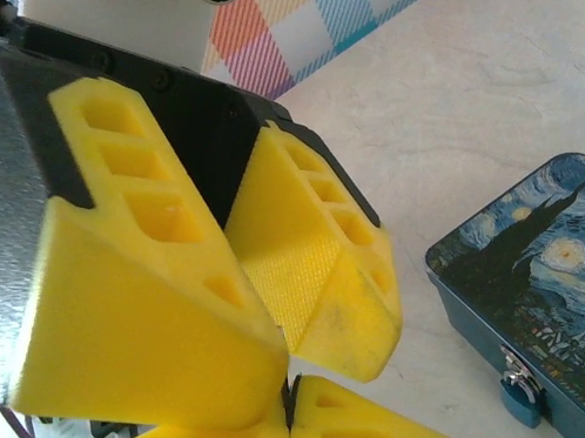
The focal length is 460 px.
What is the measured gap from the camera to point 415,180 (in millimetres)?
463

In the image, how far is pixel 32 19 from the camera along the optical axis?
0.104 m

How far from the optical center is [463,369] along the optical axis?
31.7cm

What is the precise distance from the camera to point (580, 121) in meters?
0.424

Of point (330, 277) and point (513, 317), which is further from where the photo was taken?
point (513, 317)

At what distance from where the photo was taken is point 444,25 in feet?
2.114

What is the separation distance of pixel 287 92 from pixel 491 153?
0.357 m

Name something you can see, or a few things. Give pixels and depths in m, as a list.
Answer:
- padlock (519, 388): 0.264 m

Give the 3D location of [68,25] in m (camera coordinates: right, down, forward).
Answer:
(-0.054, -0.047, 0.110)

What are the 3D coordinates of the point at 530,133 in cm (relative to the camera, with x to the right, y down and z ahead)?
(22.5, -8.1, 44.1)

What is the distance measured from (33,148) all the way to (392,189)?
0.428 m

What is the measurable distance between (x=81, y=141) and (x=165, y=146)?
0.016 metres

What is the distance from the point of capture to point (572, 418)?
228 millimetres

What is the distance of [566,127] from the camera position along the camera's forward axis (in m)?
0.426

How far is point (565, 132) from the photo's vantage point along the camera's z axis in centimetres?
42.3

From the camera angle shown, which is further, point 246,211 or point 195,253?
point 246,211

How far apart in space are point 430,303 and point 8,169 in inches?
13.38

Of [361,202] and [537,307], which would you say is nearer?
[361,202]
